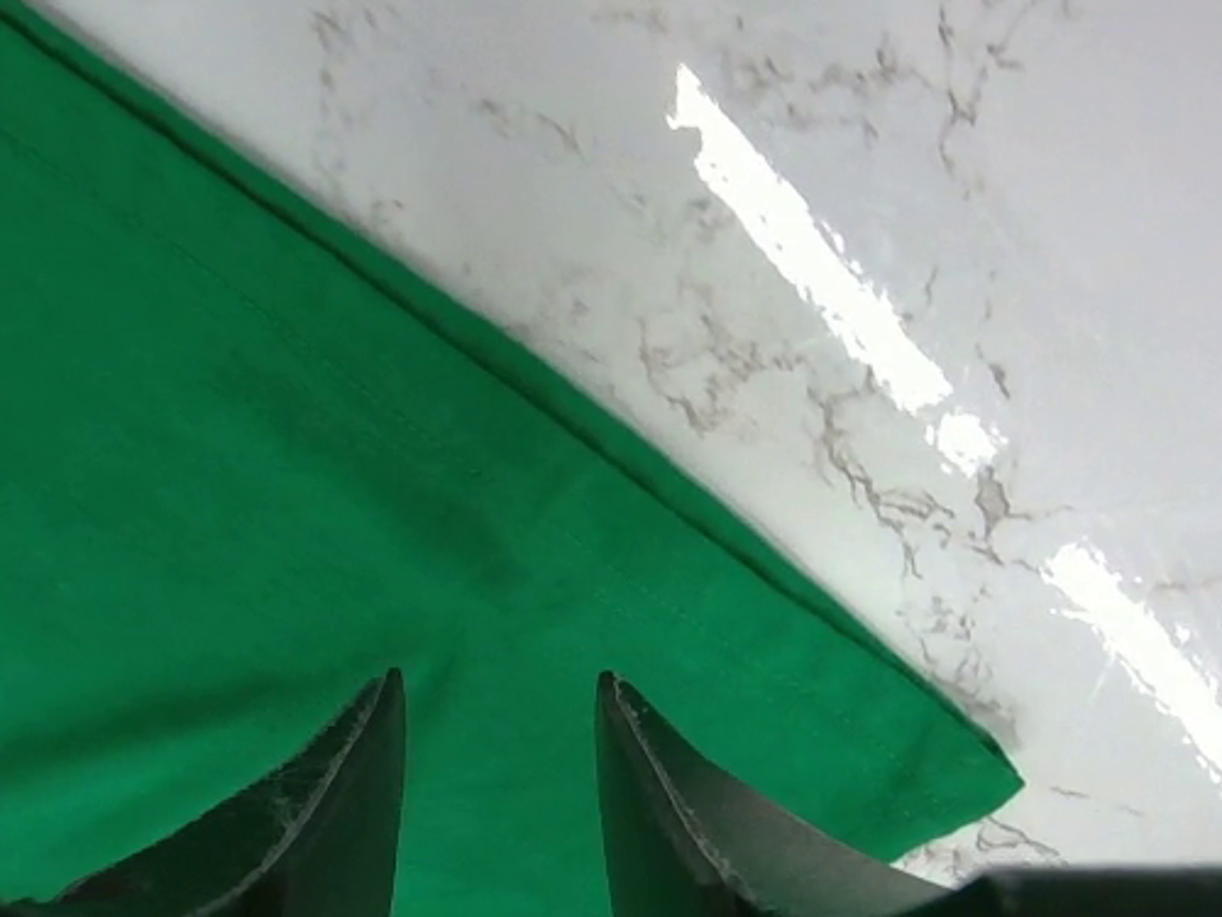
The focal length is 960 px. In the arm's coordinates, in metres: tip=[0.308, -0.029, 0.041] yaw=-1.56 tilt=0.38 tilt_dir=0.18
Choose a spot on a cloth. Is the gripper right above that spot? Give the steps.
Cloth: pixel (118, 460)
Where the gripper would land: (508, 604)
Gap right in the picture ≈ -0.067 m
Gap up in the picture ≈ 0.028 m
Picture right, in the arm's axes = (cos(yaw), sin(yaw)) = (cos(-1.56), sin(-1.56)) = (0.011, -1.000)
Picture up, in the arm's axes = (-sin(yaw), cos(yaw)) = (1.000, 0.011)
Move = gap right × picture right + gap up × picture up = -0.067 × (0.011, -1.000) + 0.028 × (1.000, 0.011) = (0.027, 0.067) m
Target = tip + move = (0.308, -0.029) + (0.027, 0.067) = (0.335, 0.038) m
Distance to move = √(0.027² + 0.067²) = 0.072 m
Lined up (within 0.02 m)? 0.072 ≥ 0.02, so no
